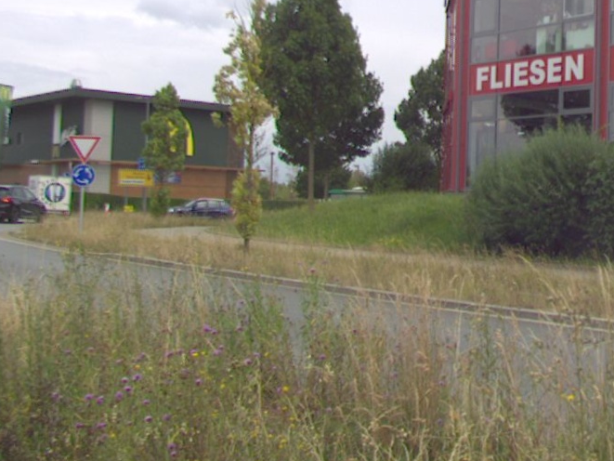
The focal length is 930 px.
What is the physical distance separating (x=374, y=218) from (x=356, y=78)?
5.13m

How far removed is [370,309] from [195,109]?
6996 cm

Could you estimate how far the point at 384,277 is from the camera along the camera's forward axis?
14.5 m

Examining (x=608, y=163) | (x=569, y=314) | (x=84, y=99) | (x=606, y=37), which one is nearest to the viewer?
(x=569, y=314)

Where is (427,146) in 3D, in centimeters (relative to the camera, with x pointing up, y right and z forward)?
(426, 634, 4873)

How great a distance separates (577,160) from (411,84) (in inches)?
1239

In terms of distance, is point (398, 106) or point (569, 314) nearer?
point (569, 314)

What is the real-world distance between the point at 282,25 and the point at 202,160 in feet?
169

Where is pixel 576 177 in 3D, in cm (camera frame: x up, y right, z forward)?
(105, 562, 1889)

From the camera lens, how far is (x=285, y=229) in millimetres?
29628

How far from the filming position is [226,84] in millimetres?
19621

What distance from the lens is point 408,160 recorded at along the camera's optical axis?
43.0 m

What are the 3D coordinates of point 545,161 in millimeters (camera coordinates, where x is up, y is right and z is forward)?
(1431, 5115, 19516)

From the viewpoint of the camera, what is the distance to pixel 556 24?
1181 inches

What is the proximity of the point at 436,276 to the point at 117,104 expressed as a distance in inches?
2542

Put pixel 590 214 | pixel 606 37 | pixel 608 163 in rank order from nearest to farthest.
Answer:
1. pixel 608 163
2. pixel 590 214
3. pixel 606 37

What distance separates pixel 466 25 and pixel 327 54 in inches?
267

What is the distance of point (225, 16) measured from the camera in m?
19.2

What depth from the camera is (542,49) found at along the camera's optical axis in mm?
30981

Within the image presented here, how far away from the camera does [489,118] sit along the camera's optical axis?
33.0 meters

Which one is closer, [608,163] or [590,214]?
[608,163]

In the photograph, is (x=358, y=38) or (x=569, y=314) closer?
(x=569, y=314)

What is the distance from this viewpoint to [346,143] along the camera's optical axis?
47.2 metres
